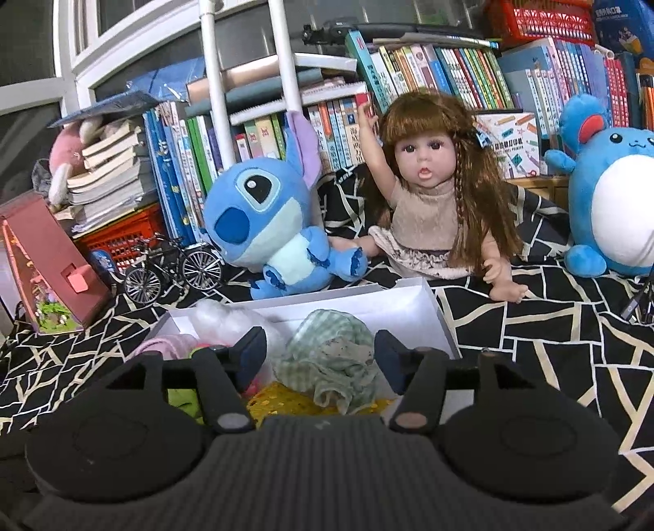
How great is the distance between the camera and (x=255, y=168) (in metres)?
0.333

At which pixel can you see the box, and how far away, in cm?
[409,292], 30.1 cm

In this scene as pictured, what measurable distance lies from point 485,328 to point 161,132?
0.498m

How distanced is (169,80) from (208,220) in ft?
1.447

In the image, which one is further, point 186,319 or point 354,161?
point 354,161

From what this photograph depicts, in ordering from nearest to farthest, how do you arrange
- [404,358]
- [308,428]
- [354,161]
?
[308,428], [404,358], [354,161]

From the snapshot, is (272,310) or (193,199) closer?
(272,310)

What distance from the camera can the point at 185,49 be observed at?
52.6 centimetres

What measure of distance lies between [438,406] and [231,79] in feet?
1.589

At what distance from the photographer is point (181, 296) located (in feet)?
1.463

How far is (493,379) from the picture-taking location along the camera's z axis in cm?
7.3

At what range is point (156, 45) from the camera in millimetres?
503

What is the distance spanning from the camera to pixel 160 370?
79 mm

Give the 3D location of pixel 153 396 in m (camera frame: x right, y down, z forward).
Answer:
(-0.043, 0.034, 0.063)

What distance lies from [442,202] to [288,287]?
20.5cm

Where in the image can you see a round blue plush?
(609,204)

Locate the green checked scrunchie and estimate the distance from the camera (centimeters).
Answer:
(331, 360), 19.5 centimeters

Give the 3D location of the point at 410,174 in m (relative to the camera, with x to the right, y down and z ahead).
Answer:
(0.092, -0.092, 0.304)

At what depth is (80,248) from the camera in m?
0.457

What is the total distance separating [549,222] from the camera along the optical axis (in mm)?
337
